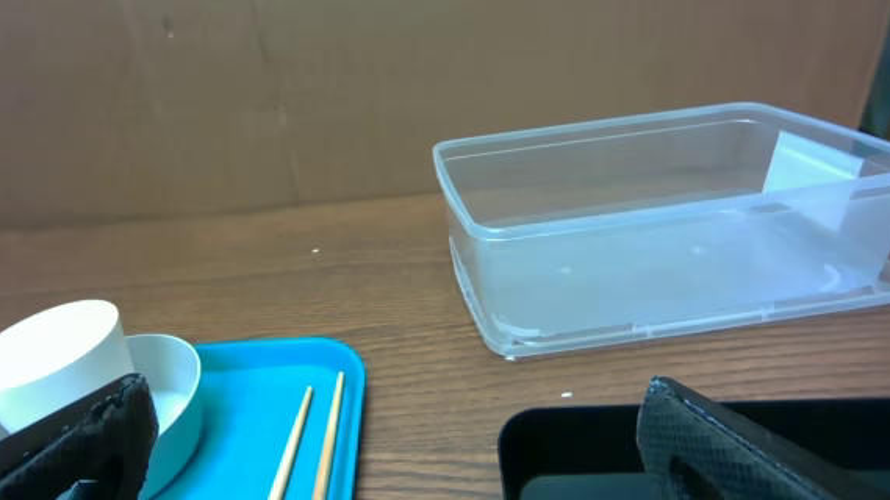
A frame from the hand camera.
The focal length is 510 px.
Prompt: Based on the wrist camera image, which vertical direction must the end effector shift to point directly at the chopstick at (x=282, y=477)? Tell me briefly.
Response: Down, toward the chopstick at (x=282, y=477).

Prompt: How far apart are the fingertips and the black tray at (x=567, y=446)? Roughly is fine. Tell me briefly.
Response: 21 cm from the fingertips.

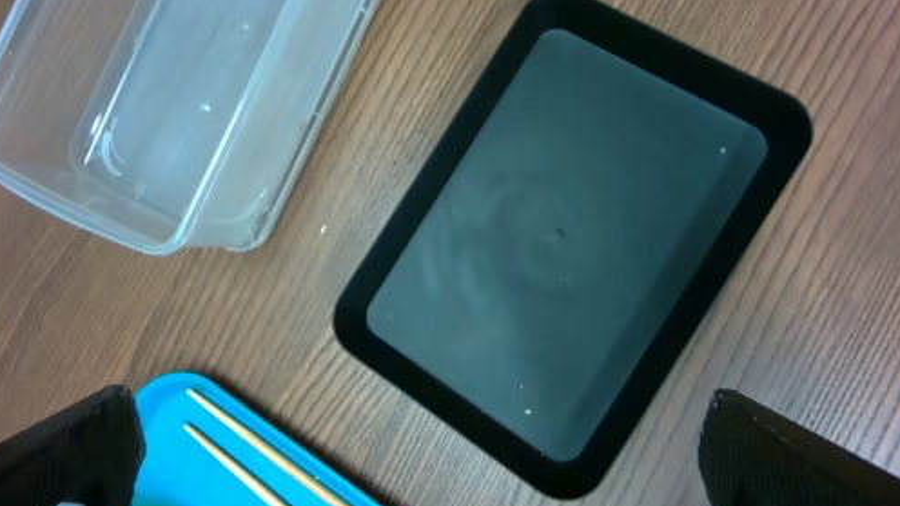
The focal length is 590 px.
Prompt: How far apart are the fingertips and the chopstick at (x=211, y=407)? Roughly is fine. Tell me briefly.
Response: 37 cm from the fingertips.

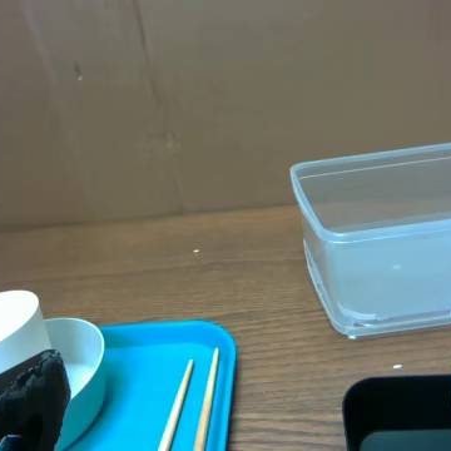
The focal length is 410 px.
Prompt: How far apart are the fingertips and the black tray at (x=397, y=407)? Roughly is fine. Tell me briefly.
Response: 21 cm from the fingertips.

